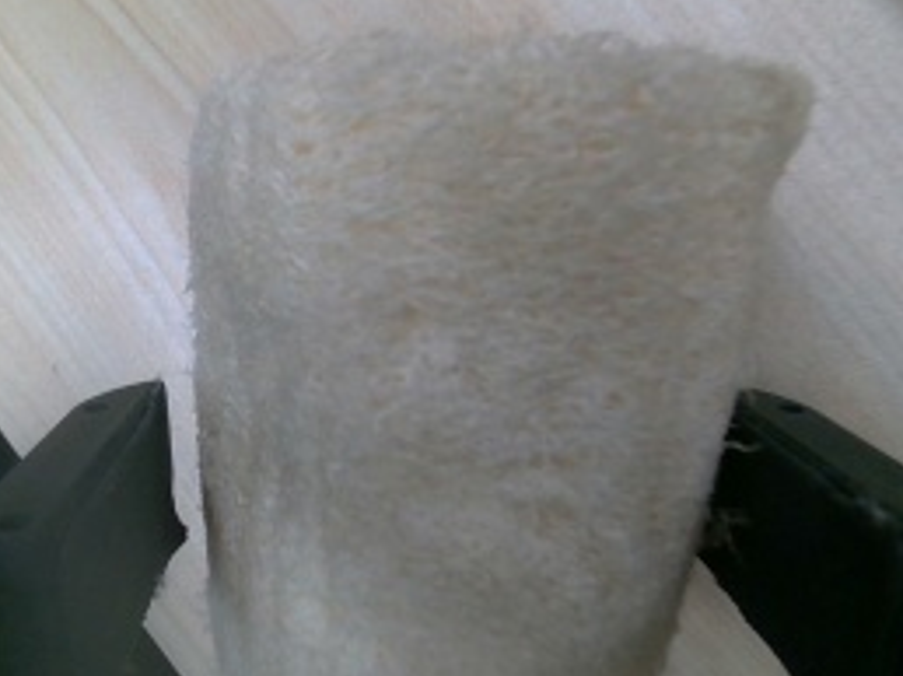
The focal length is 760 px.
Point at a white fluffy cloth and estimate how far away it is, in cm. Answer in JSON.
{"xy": [481, 204], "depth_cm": 5.7}
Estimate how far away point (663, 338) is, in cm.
6.2
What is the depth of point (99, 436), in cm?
8.4
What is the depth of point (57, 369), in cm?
16.2
